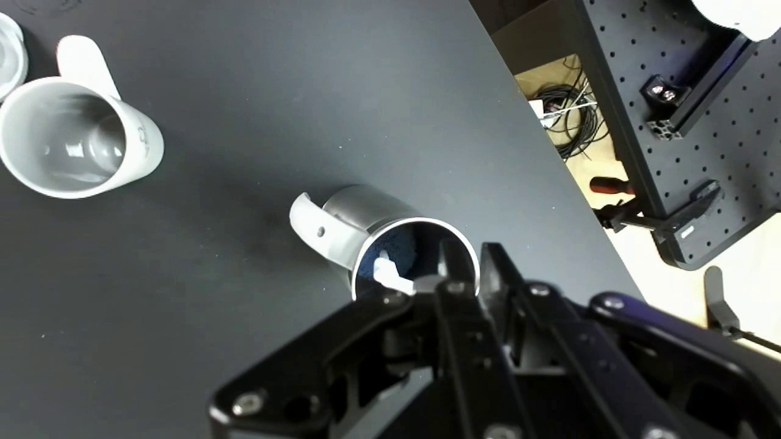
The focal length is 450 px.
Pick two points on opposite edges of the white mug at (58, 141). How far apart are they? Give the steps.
Physical size ≈ 8.8 cm
Opposite edges: (14, 175), (118, 97)
Size in the image = √((118 − 14)² + (175 − 97)²) = 130 px
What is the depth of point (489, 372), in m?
0.09
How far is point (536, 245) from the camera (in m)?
0.56
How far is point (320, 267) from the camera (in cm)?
50.3
